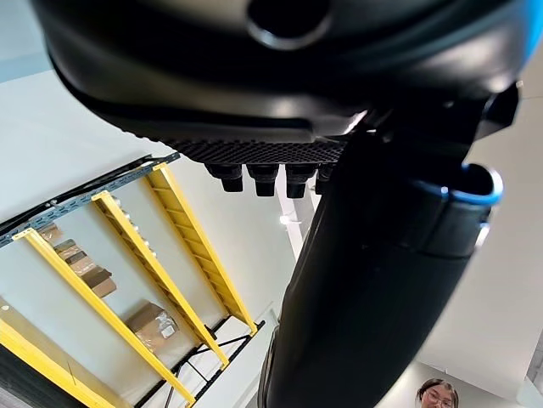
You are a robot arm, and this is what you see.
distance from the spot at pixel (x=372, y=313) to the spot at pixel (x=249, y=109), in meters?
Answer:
Approximately 0.064m.
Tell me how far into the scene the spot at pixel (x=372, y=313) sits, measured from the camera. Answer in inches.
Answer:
Approximately 2.9in.
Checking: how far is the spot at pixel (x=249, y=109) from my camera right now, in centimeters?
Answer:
Approximately 6.2cm.
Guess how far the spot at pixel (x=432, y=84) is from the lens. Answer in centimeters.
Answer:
Approximately 5.4cm.
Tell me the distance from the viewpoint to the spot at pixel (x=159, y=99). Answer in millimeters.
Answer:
Approximately 62mm.
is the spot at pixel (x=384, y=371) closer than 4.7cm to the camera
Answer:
No.
